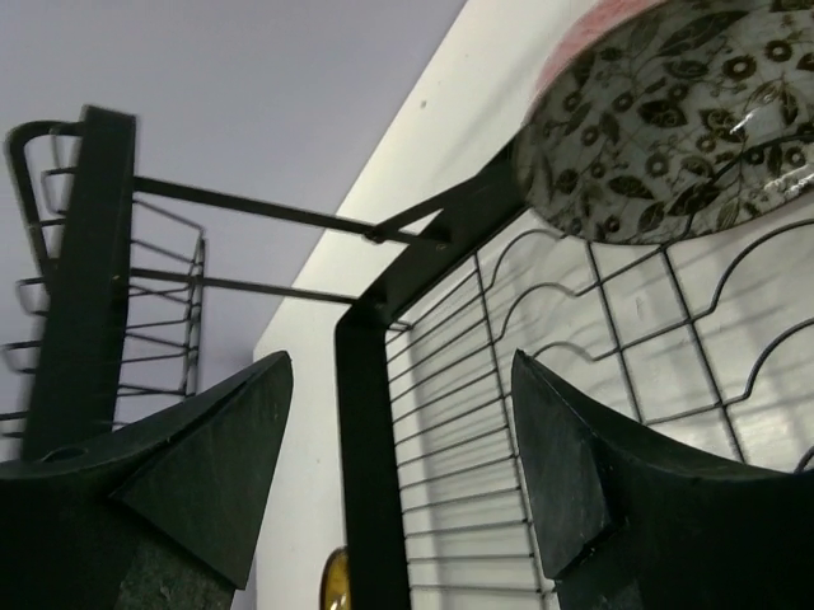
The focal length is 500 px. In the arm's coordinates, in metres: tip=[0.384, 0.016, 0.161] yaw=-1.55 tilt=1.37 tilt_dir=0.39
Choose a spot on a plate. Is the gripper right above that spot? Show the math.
Plate: at (670, 130)
Where the gripper would land: (681, 387)
Offset right in the picture ≈ 0.026 m, ignoring height (the point only appears left of the landing spot because of the viewpoint)
Offset up in the picture ≈ 0.101 m
Picture right, in the arm's axes = (cos(yaw), sin(yaw)) = (cos(-1.55), sin(-1.55)) = (0.021, -1.000)
Picture up, in the arm's axes = (-sin(yaw), cos(yaw)) = (1.000, 0.021)
Move = offset right · picture right + offset up · picture up = 0.026 · (0.021, -1.000) + 0.101 · (1.000, 0.021) = (0.102, -0.024) m
New position = tip + move = (0.384, 0.016) + (0.102, -0.024) = (0.486, -0.008) m
Length of the move = √(0.102² + (-0.024)²) = 0.105 m
Lined up (within 0.02 m)? 0.105 ≥ 0.02, so no
